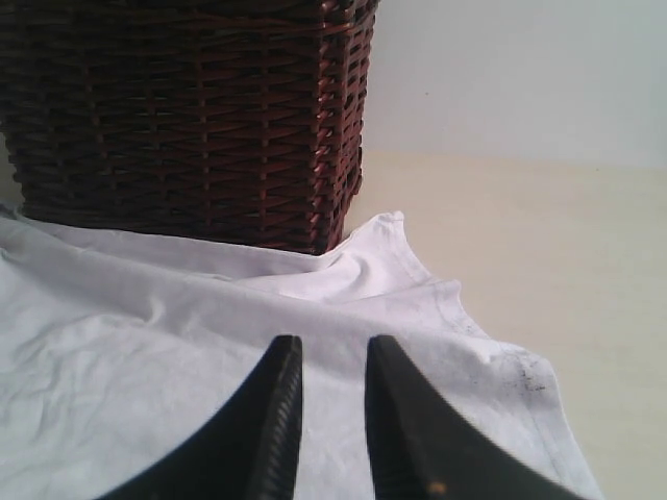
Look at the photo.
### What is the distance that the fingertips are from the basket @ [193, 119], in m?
0.279 meters

